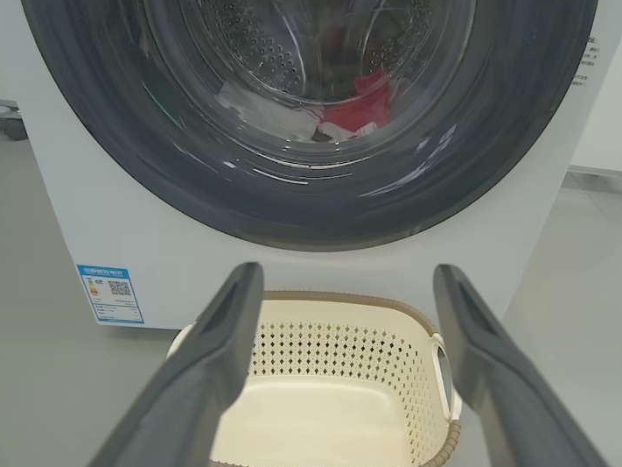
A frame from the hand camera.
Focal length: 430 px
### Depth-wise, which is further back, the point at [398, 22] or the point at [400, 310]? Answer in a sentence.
The point at [400, 310] is more distant.

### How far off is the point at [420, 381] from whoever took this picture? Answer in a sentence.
The point at [420, 381] sits about 528 millimetres away.

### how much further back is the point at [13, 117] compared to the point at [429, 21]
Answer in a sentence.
The point at [13, 117] is 760 millimetres farther back.

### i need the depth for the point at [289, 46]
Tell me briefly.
About 484 millimetres.

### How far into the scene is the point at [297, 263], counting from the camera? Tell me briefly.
Somewhere near 555 millimetres.

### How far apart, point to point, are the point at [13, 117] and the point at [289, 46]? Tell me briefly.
About 1013 millimetres apart.

